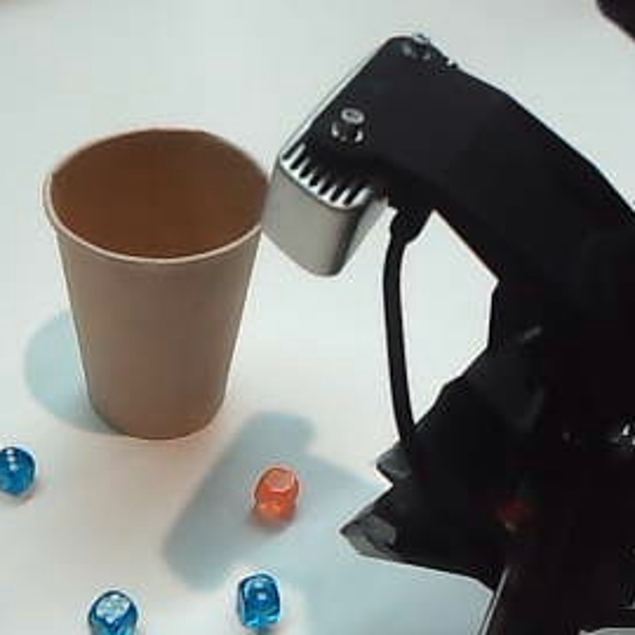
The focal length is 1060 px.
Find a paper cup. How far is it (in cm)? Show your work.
Location: (154, 210)
Edge pixels: (155, 130), (155, 438)
Size in pixels = 438 - 130 = 308 px
Real size: about 10.9 cm
Depth = focal length * real size / size in pixels = 1060 * 10.9 / 308 = 37.5 cm
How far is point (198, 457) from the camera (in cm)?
38.4
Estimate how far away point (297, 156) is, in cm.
23.3
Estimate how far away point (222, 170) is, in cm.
37.0
